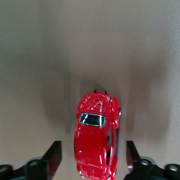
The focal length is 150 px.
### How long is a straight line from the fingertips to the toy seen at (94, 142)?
1.6 in.

